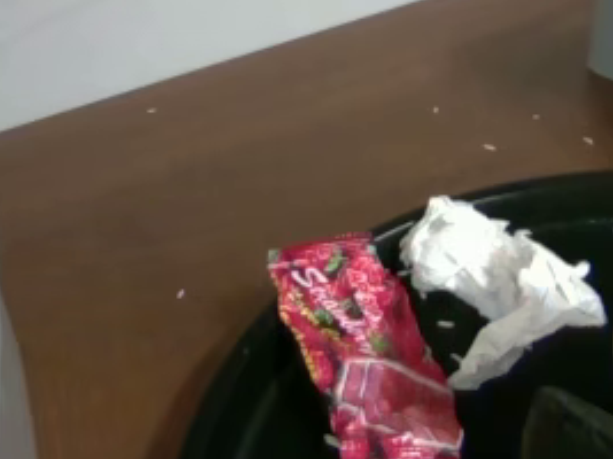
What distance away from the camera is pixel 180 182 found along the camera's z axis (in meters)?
0.483

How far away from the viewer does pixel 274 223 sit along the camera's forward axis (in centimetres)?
43.4

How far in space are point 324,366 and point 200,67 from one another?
1.259 ft

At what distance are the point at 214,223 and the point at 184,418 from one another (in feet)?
0.477

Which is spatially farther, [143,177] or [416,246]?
[143,177]

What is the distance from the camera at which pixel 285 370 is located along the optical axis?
0.327 metres

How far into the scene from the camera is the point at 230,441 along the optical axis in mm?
298

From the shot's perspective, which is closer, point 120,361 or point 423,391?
point 423,391

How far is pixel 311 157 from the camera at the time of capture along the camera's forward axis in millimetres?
489

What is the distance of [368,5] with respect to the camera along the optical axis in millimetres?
667

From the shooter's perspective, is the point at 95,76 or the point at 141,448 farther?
the point at 95,76

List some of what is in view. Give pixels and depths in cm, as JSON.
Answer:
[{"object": "round black tray", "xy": [233, 428], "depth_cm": 30.1}, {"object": "red snack wrapper", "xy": [368, 356], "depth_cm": 32.4}]

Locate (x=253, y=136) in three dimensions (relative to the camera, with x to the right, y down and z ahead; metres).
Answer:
(-0.038, -0.065, 0.522)

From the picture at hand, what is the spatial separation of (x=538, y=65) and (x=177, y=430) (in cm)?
37.3

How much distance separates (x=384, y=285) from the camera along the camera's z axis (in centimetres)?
35.6

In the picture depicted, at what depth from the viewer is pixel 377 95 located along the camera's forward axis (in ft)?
1.792

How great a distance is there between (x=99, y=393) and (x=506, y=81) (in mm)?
349

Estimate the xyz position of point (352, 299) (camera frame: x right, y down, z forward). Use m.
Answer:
(0.019, 0.031, 0.348)
